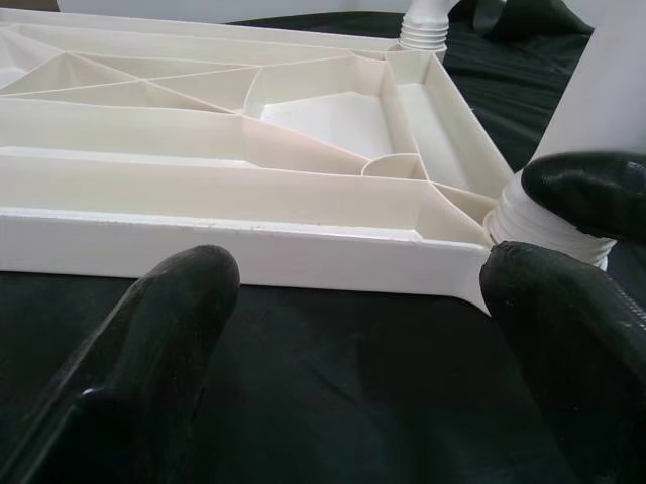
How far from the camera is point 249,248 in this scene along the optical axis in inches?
5.95

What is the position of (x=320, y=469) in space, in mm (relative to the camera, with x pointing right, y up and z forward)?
(-2, -67, 118)

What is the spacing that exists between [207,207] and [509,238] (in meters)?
0.123

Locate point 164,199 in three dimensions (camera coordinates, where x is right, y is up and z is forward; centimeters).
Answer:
(-7.2, 1.9, 17.7)

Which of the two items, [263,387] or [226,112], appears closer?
[263,387]

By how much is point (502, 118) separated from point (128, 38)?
0.311 m

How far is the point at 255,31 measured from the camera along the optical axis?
344mm

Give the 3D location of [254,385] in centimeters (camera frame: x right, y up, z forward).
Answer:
(-2.5, -4.9, 13.7)

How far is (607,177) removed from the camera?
0.355ft

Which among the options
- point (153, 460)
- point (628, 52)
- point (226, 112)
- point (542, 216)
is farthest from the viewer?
point (226, 112)

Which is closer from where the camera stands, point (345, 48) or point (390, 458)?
point (390, 458)

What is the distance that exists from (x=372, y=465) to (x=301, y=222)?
10.2 cm

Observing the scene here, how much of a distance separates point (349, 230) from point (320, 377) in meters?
0.068

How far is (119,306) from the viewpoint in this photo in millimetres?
67

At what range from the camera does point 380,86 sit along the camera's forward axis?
32.1cm

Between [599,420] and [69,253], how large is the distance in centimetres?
16.6

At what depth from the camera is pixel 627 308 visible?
0.063 metres

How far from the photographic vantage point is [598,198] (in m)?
0.111

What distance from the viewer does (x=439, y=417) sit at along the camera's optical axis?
132 mm

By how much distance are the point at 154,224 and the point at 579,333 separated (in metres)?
0.129

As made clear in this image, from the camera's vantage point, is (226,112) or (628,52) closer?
(628,52)

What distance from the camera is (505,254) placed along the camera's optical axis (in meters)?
0.095

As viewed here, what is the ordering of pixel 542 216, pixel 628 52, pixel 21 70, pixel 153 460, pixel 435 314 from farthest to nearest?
pixel 21 70
pixel 435 314
pixel 542 216
pixel 628 52
pixel 153 460
